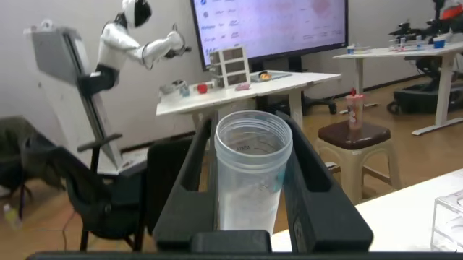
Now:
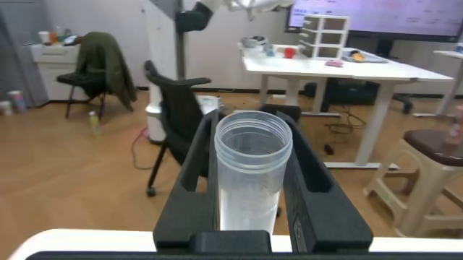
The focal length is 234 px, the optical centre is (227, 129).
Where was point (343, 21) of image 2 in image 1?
[241, 49]
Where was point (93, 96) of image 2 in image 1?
[15, 187]
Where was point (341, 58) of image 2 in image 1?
[251, 81]
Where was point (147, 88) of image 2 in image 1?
hidden
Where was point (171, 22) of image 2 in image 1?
[74, 89]
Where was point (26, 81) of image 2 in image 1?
out of view
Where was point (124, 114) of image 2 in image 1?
[57, 195]
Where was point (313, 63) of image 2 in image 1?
[225, 91]
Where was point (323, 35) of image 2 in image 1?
[226, 65]
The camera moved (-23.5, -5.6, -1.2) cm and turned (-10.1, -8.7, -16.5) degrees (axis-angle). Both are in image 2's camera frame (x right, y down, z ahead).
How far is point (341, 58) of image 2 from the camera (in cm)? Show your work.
Match in image 1: (251, 81)
Lens distortion: small
Corrected for the turn = (251, 81) rotated by (10.1, 8.7, 16.5) degrees = (310, 49)
Disparity in x = 310 - 341 = -31 px
Pixels from centre = 310 - 227 = 83 px
Depth = (focal length * move right - pixels from centre * move ahead) / disparity = (234 * (-23.5) - 83 * (-1.2)) / (-31) = (-5499 - (-99.6)) / (-31) = -5399.4 / (-31) = 174.2 cm
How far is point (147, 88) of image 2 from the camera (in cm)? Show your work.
Match in image 1: hidden, so can't triangulate
Depth: about 310.4 cm
